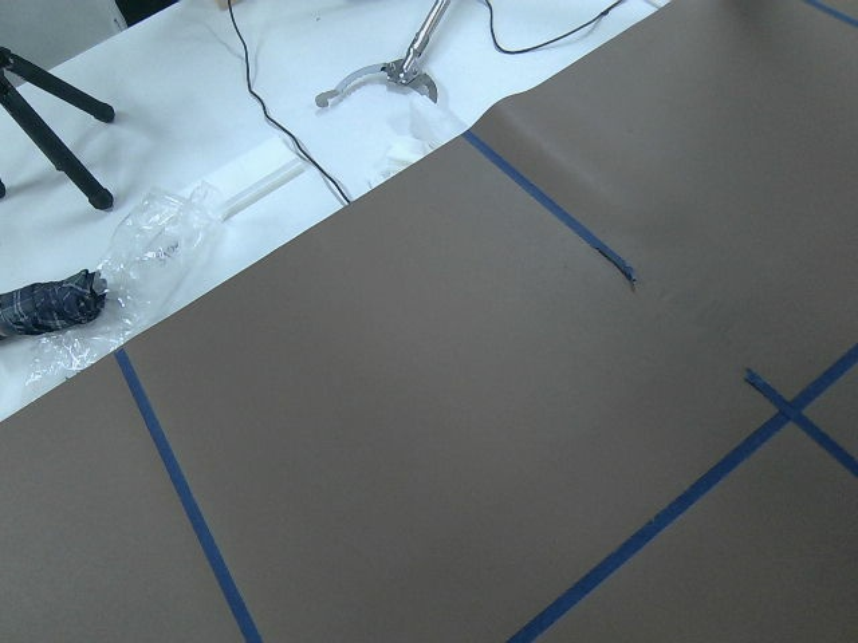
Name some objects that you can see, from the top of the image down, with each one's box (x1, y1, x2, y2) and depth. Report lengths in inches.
- metal clamp: [315, 0, 452, 107]; 33.9 in
- black tripod: [0, 47, 115, 210]; 29.8 in
- clear plastic bag: [369, 95, 467, 188]; 31.8 in
- clear plastic bag: [27, 186, 223, 399]; 29.3 in
- black wrapped bundle: [0, 269, 106, 339]; 27.2 in

